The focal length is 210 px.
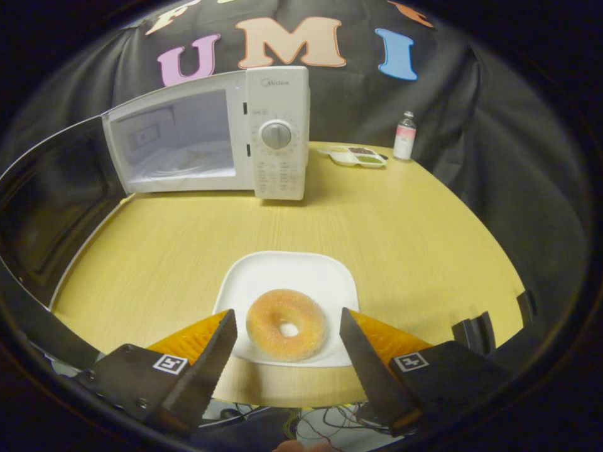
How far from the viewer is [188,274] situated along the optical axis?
219 millimetres

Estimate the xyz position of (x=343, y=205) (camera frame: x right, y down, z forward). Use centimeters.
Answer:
(7.5, -4.1, 34.6)

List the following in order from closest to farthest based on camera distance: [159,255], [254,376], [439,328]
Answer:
[254,376] → [439,328] → [159,255]

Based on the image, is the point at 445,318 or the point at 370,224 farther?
the point at 370,224

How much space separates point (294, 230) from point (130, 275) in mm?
262

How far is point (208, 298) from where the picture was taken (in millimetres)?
195

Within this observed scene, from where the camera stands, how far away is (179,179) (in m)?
0.327

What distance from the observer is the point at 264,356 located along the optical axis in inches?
5.78

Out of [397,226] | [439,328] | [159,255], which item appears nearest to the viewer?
[439,328]

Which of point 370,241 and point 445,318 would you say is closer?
point 445,318

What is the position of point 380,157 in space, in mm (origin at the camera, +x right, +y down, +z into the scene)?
(229, -222, 516)

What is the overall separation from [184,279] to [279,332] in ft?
0.471

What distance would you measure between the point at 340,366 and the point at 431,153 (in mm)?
932

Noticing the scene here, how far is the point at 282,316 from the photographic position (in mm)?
166

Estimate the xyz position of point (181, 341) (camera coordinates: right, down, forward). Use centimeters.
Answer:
(-6.9, 7.7, 8.4)

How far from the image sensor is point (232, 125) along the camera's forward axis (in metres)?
0.260

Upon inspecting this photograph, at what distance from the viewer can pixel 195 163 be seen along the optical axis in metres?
0.343

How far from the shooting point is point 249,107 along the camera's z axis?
0.216 metres

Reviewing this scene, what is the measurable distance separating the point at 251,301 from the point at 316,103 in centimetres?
70.2

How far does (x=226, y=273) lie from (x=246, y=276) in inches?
1.08

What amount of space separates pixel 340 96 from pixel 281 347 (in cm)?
77.4

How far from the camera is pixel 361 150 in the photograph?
558mm

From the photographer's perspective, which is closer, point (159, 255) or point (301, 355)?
point (301, 355)
